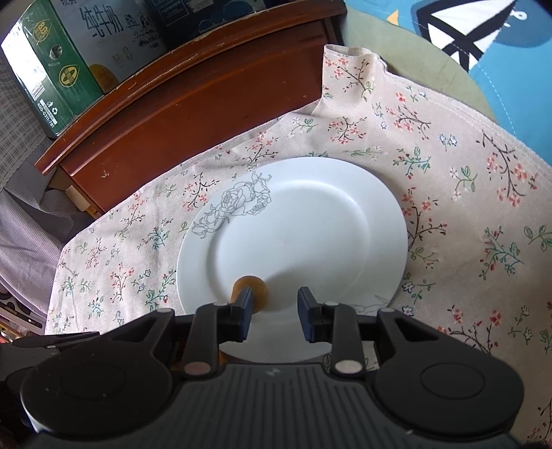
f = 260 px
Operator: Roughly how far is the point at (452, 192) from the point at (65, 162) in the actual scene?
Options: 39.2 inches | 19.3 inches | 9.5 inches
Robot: 19.3 inches
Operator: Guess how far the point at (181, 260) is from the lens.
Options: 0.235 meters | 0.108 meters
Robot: 0.235 meters
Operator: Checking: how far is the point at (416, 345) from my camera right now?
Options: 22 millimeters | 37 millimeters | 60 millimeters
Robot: 60 millimeters
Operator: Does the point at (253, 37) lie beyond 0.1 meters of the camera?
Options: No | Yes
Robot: Yes
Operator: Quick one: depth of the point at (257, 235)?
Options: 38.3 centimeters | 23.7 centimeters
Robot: 23.7 centimeters
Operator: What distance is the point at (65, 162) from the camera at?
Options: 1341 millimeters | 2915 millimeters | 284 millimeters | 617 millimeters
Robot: 284 millimeters
